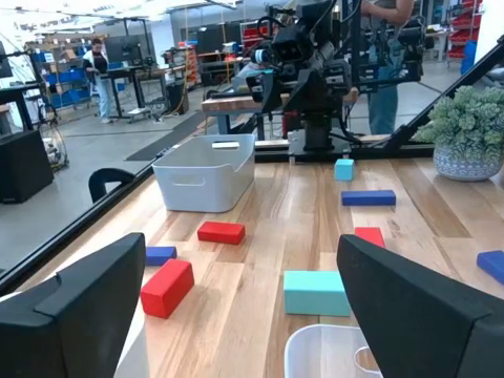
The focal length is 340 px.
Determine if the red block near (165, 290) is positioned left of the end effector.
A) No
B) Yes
B
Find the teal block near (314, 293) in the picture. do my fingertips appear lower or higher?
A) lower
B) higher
B
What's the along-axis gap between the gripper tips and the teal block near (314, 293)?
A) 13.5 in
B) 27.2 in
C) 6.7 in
C
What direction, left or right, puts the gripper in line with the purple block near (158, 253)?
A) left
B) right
A
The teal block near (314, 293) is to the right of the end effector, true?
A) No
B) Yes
B
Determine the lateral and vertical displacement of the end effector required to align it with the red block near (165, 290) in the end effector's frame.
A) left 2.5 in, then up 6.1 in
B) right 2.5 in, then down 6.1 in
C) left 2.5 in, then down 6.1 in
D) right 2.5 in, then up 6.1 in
C
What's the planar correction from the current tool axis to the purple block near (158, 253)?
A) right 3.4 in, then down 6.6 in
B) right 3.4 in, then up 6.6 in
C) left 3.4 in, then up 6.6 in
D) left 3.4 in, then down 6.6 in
D
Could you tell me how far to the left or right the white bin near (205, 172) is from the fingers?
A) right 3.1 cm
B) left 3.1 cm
B
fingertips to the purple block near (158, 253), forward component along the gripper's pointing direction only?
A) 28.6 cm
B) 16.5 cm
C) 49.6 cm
A
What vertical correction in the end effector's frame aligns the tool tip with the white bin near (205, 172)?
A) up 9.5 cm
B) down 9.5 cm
B
